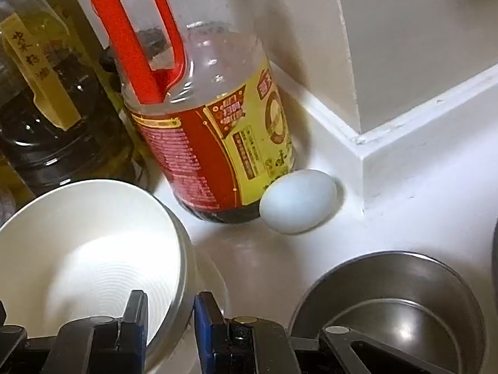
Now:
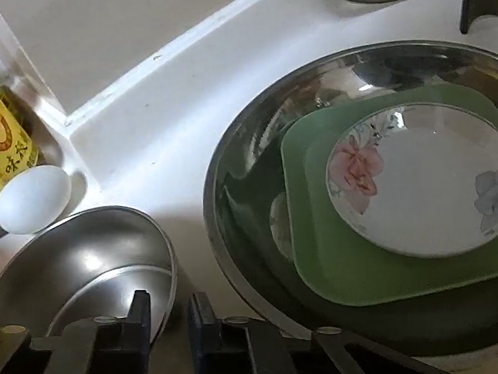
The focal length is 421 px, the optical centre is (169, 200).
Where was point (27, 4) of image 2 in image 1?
[368, 20]
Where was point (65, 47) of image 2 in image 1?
[382, 71]
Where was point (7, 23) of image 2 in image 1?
[346, 33]
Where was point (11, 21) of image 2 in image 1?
[350, 33]
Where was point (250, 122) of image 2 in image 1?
out of view
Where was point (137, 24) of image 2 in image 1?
[436, 66]
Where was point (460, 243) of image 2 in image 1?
out of view
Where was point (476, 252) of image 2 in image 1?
out of view
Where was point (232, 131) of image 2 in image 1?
out of view
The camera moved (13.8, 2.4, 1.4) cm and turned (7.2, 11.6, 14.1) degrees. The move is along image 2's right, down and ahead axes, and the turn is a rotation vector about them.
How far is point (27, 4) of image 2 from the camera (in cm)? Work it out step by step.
Match in image 1: (368, 20)
Lens distortion: too large to triangulate
Depth by eye ≈ 23.6 cm
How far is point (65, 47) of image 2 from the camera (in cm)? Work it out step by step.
Match in image 1: (382, 71)
Lens distortion: too large to triangulate
Depth by eye ≈ 26.3 cm
